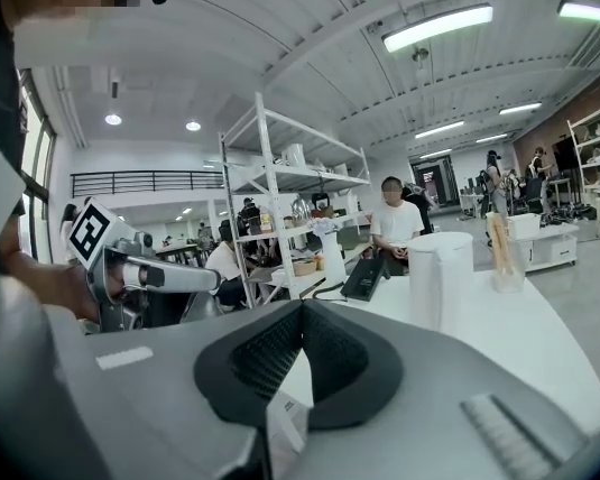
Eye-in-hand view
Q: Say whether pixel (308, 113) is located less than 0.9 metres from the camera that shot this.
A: No.
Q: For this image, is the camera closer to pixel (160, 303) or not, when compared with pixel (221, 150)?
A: Yes.
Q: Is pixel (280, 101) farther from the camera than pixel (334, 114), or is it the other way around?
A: Pixel (334, 114).
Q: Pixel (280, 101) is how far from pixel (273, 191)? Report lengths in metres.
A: Around 1.74 metres.
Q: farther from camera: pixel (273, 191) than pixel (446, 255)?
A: Yes.
